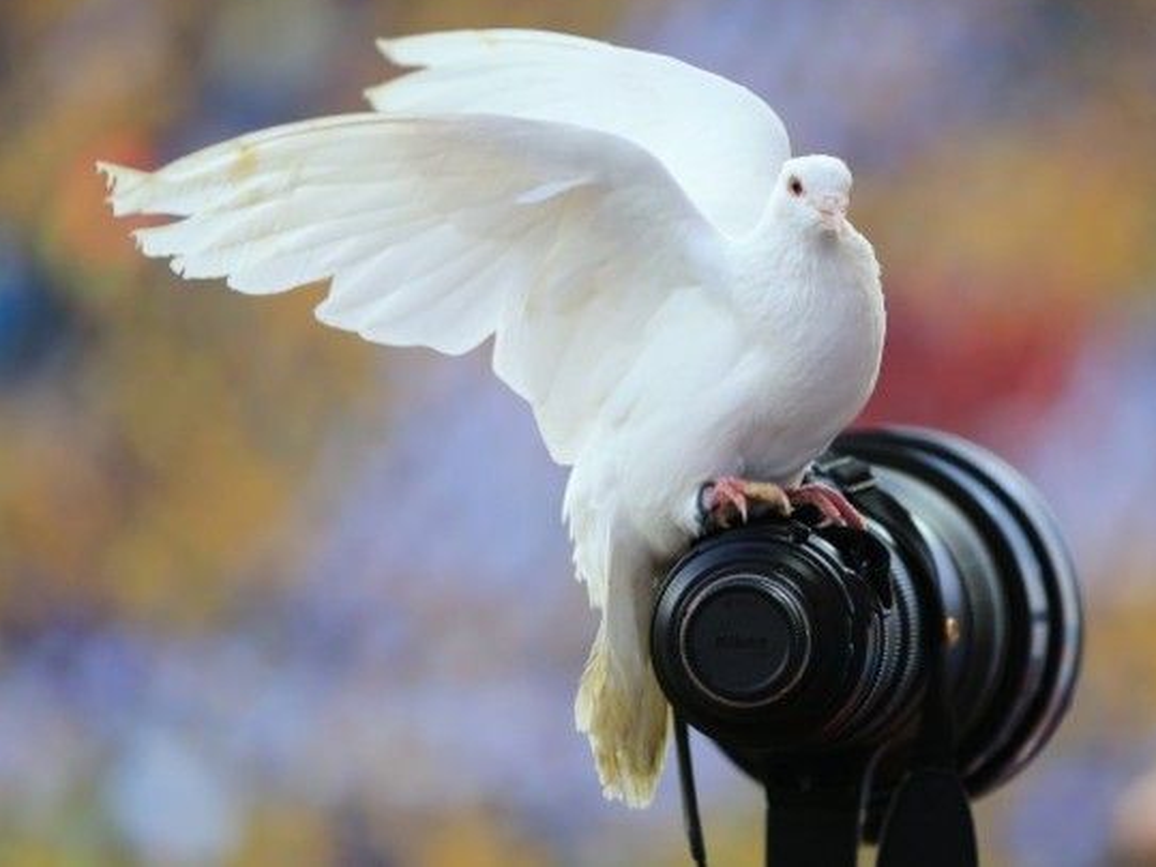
| the telephoto lens seen at (880, 619) ↔ the spot at pixel (713, 692) distance | 0.08 metres |
| the spot at pixel (376, 265) ↔ the spot at pixel (734, 138) distance | 0.19 metres |
| the telephoto lens seen at (880, 619) depth from viewpoint | 1.17 metres |
| distance from camera to the spot at pixel (1030, 694) | 1.37 metres |
| measured depth of the spot at pixel (734, 138) | 1.32 metres |
| the spot at pixel (713, 692) depth value | 1.12 metres |
| the spot at pixel (376, 265) z distance from camera | 1.23 metres |
